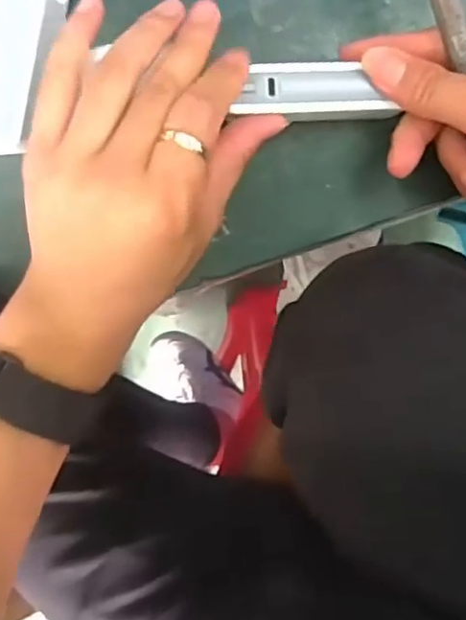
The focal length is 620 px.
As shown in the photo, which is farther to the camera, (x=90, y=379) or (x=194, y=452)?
(x=194, y=452)

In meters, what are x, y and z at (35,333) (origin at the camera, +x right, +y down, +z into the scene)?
(-0.087, 0.008, 0.286)

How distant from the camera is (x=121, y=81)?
0.249 meters

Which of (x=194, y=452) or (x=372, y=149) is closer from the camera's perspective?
(x=372, y=149)

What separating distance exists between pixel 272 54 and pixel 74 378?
0.197 m

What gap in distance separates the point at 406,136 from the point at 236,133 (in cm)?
8.1

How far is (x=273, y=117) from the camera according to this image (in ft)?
0.937

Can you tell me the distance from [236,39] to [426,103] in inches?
4.63

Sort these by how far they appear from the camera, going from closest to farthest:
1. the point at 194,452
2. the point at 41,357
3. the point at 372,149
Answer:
1. the point at 41,357
2. the point at 372,149
3. the point at 194,452

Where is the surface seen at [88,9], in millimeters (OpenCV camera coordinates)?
(-63, -133, 260)

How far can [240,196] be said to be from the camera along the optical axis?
0.334 meters

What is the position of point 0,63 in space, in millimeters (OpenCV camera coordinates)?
(-110, -118, 287)

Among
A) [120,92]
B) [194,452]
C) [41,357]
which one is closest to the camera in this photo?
[120,92]

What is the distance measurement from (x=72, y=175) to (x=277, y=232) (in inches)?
5.12

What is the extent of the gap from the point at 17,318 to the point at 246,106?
14.3 centimetres

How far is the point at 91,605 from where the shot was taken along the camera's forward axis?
1.819ft

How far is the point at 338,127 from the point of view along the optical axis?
0.324m

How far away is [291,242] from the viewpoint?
34.5cm

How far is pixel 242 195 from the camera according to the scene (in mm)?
334

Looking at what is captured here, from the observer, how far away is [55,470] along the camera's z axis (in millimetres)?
303

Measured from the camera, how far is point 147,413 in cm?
73.8

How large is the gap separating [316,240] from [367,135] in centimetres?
6.4
